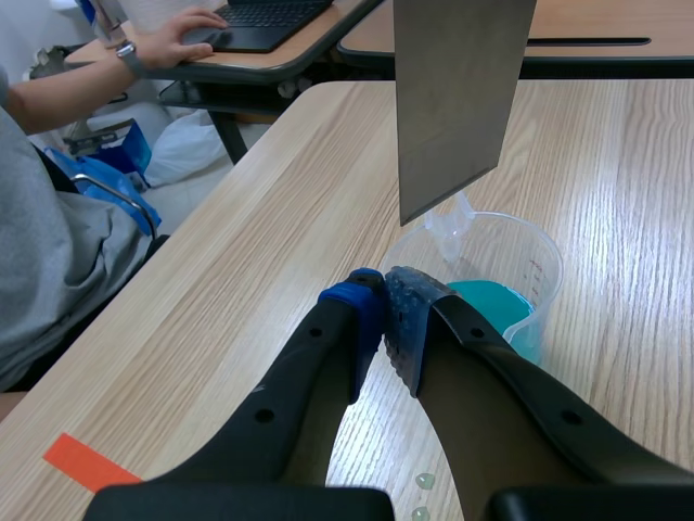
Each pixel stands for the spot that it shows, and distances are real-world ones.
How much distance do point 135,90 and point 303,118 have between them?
6.391 ft

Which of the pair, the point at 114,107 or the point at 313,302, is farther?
the point at 114,107

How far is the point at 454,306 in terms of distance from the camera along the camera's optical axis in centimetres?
10.0

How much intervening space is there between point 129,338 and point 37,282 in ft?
0.950

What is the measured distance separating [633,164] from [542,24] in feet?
1.055

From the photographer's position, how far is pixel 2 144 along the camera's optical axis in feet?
1.789

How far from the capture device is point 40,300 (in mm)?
546

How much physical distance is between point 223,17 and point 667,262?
950 millimetres

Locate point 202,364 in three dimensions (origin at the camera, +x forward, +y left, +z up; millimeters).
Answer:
(328, 114, -73)

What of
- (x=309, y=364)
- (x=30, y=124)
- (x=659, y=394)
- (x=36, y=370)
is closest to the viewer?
(x=309, y=364)

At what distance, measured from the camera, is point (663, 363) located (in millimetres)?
252

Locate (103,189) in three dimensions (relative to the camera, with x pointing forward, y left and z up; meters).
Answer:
(0.826, 0.483, 0.156)

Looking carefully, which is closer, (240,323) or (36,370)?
(240,323)

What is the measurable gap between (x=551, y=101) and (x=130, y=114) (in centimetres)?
211.5

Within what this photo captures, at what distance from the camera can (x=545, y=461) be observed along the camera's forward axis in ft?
0.212

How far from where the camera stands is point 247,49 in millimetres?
757

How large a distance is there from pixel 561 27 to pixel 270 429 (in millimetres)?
666

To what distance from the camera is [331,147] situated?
493mm

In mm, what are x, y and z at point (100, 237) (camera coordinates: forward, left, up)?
(663, 393, 50)

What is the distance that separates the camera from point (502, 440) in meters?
0.076

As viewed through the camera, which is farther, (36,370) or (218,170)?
(218,170)

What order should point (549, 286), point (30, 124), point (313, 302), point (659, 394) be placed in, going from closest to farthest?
1. point (549, 286)
2. point (659, 394)
3. point (313, 302)
4. point (30, 124)

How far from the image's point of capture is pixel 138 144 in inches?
77.05
